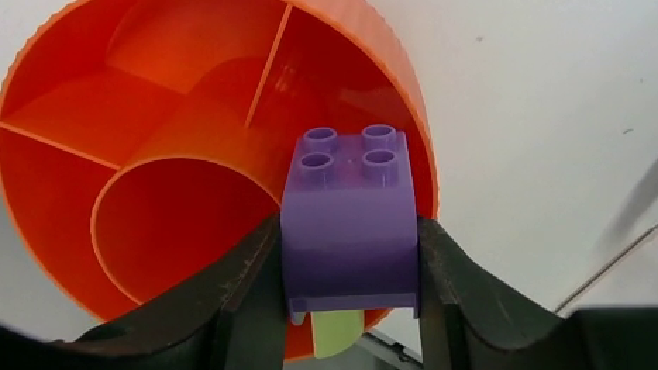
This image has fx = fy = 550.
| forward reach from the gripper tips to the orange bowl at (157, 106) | 8.0 centimeters. |
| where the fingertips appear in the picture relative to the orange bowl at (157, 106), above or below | Below. |
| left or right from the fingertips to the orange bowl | Left. |
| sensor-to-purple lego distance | 13.4 centimeters. |
